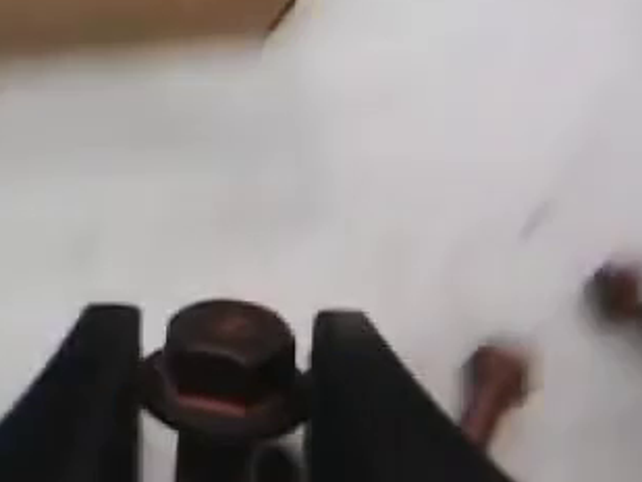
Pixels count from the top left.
The z-distance from the camera to pixel (555, 458) is 29.8 cm.
The z-distance from the camera to pixel (429, 190) is 30.7 cm.
The z-distance from the camera to pixel (96, 134) is 27.0 cm.
The z-distance from the camera to pixel (360, 98) is 30.7 cm.
